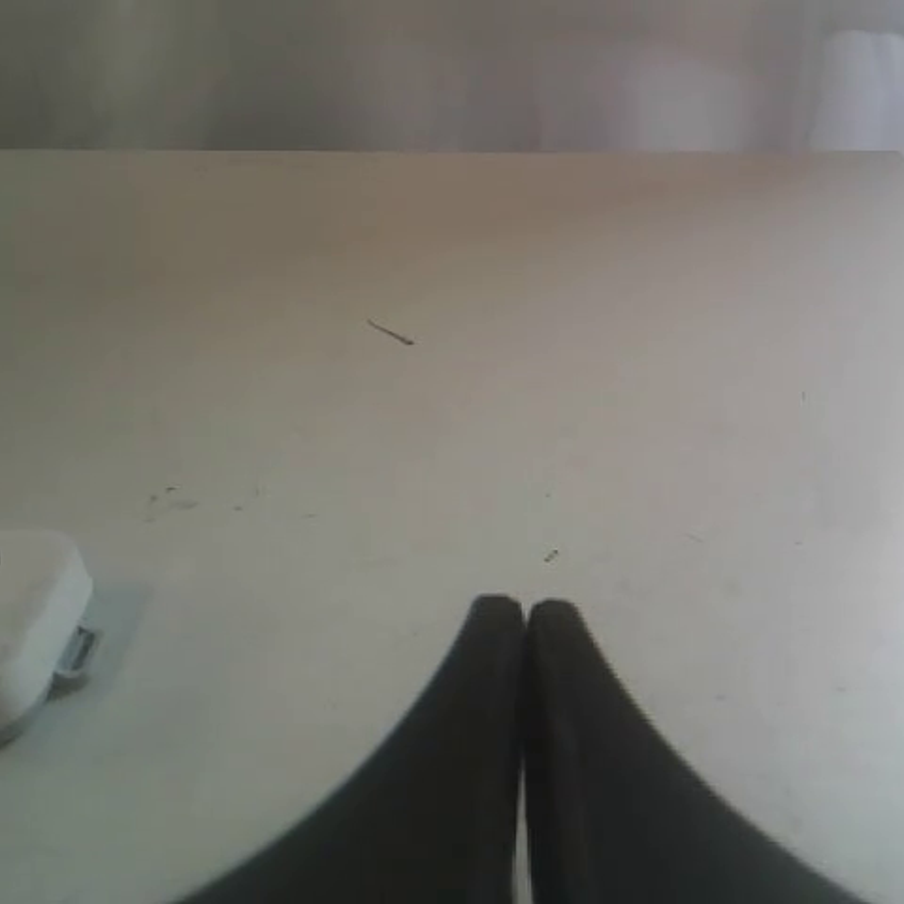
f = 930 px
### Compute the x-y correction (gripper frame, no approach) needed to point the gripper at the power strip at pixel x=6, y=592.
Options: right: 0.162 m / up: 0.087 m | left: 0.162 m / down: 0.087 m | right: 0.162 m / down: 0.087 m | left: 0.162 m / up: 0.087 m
left: 0.162 m / down: 0.087 m

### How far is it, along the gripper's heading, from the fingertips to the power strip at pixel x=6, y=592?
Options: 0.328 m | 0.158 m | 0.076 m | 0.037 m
0.158 m

